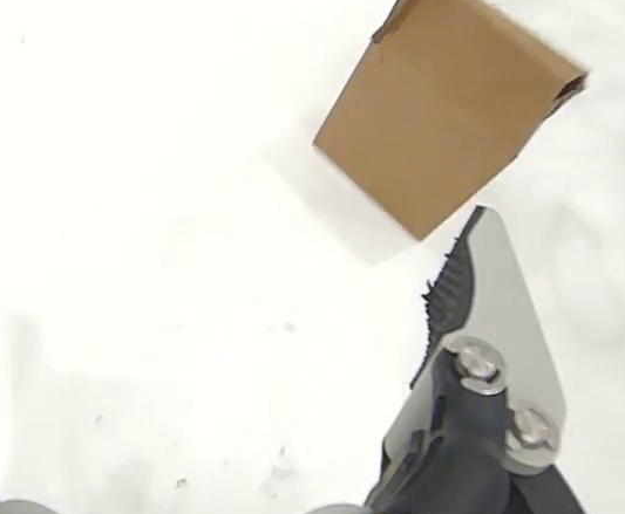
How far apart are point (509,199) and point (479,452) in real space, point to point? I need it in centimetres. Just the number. 29.3
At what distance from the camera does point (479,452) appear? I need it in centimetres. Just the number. 8.4
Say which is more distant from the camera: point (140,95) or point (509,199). point (509,199)
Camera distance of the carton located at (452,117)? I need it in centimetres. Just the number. 26.6
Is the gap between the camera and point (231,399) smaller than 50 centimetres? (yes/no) yes
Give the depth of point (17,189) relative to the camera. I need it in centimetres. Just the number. 25.0
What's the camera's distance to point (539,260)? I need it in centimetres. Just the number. 34.2
